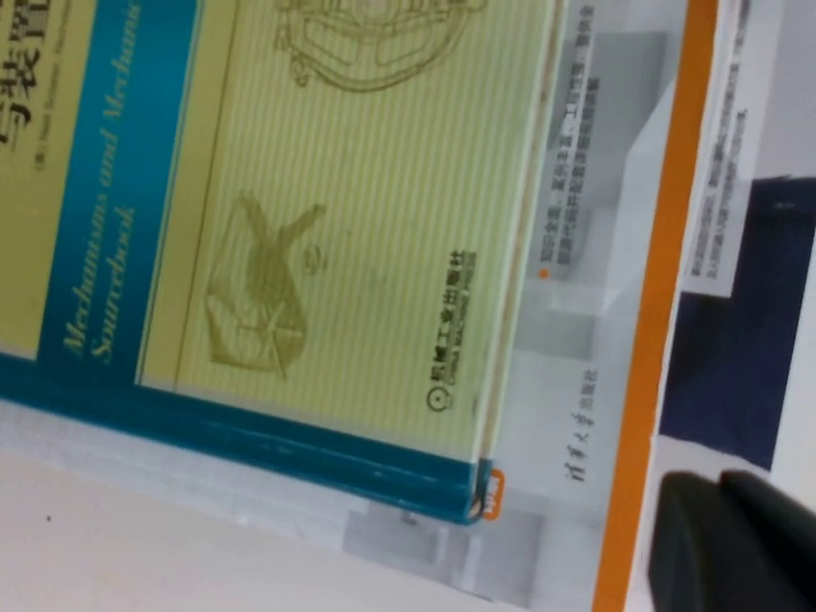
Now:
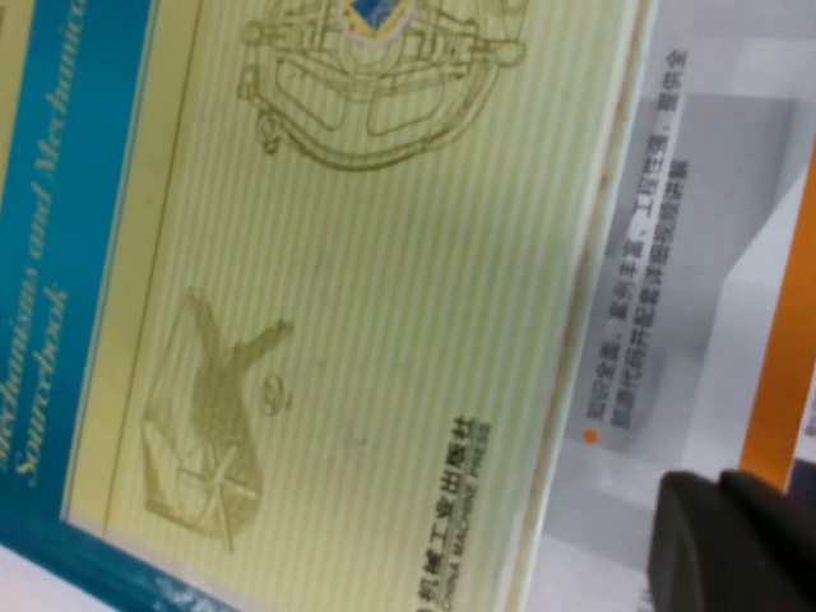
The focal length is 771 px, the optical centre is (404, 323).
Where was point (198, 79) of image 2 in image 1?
[242, 38]
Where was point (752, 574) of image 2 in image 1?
on the gripper
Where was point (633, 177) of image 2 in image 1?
[562, 93]
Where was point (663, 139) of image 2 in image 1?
[581, 65]
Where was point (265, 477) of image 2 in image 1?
[309, 320]
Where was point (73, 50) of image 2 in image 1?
[134, 25]
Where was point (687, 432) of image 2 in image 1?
[610, 259]
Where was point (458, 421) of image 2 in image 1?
[453, 254]
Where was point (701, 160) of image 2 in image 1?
[607, 77]
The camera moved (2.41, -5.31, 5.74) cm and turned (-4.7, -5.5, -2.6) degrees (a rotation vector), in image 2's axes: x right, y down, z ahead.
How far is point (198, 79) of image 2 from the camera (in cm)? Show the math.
Match in image 1: (242, 38)
Lens distortion: small
Without the rotation = (242, 38) rotated by (4.7, 5.5, 2.6) degrees = (328, -37)
Parallax in x = 328 - 198 = 130 px
Pixels from centre = 328 - 404 = -76 px
Depth = (focal length · move right - pixels from centre · move ahead) / parallax = (771 · 2.41 - (-76) · 5.74) / 130 = (1858.11 - (-436.24)) / 130 = 2294.35 / 130 = 17.6 cm
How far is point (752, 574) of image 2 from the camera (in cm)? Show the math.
Match in image 1: it moves with the camera, so can't triangulate
Estimated depth ≈ 8.6 cm
